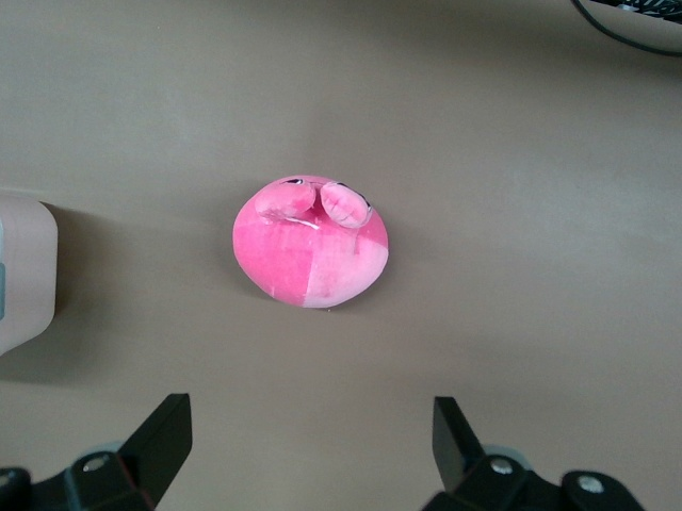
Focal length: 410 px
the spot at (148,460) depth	11.8 centimeters
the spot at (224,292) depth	58.4 centimeters
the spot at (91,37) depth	54.4 centimeters
